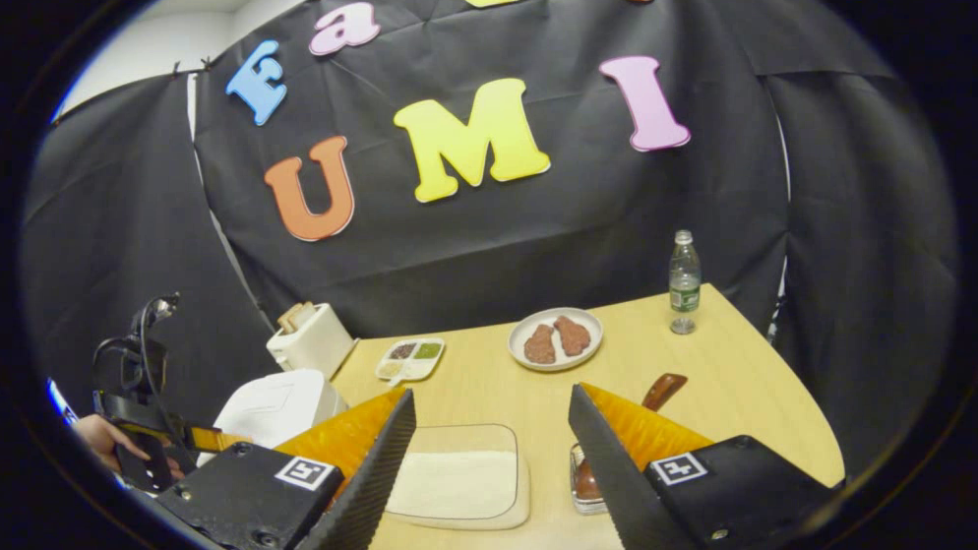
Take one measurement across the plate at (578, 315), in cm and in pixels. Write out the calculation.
Real span ~ 20.7 cm
Edge pixels: (510, 350), (602, 328)
Apparent span = sqrt((602 - 510)**2 + (350 - 328)**2) = 95 px
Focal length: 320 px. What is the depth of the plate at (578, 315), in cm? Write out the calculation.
Distance = focal length * real span / apparent span = 320 * 20.7 / 95 = 69.7 cm
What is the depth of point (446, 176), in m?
0.795
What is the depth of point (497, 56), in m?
0.668
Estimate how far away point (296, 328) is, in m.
0.687
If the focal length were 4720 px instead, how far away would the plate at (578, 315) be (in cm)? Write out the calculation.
Distance = focal length * real span / apparent span = 4720 * 20.7 / 95 = 1028.5 cm
